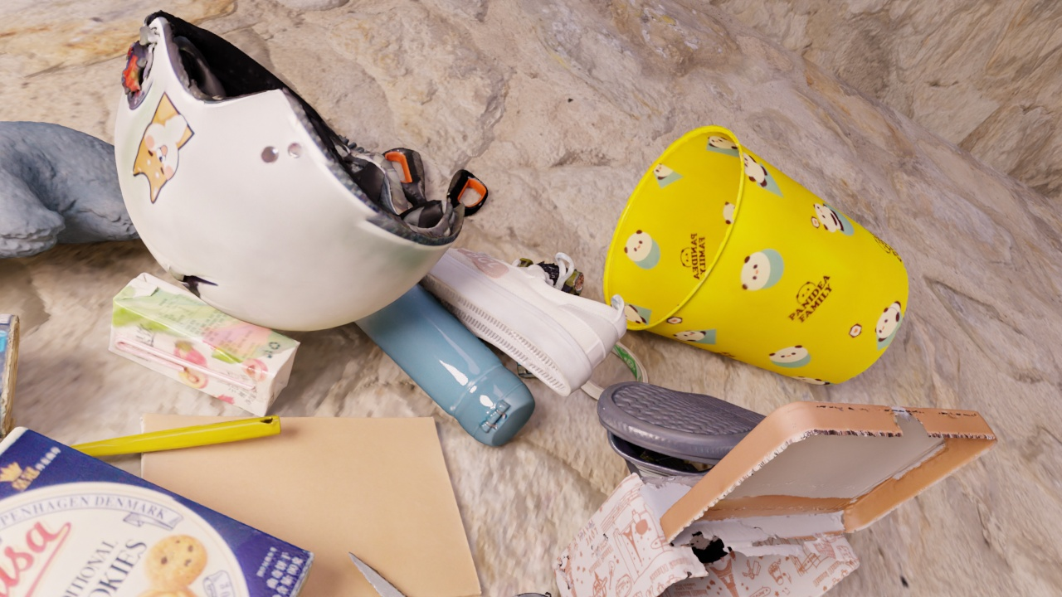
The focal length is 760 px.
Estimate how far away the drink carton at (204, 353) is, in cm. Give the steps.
Opposite edges: (112, 303), (288, 381)
Physical size ~ 13.8 cm
Apparent size = sqrt((288 - 112)**2 + (381 - 303)**2) = 193 px
Distance from the camera = focal length * physical size / apparent size = 760 * 13.8 / 193 = 54.3 cm
